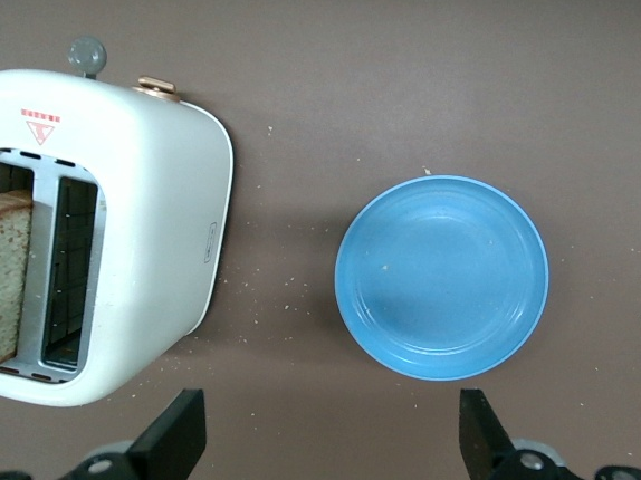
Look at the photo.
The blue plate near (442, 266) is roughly 19.8 centimetres across.
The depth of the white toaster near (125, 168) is 26.6 centimetres.
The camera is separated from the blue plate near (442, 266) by 42.2 centimetres.
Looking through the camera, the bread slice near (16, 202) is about 26.5 centimetres away.
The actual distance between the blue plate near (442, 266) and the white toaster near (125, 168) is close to 28.3 centimetres.
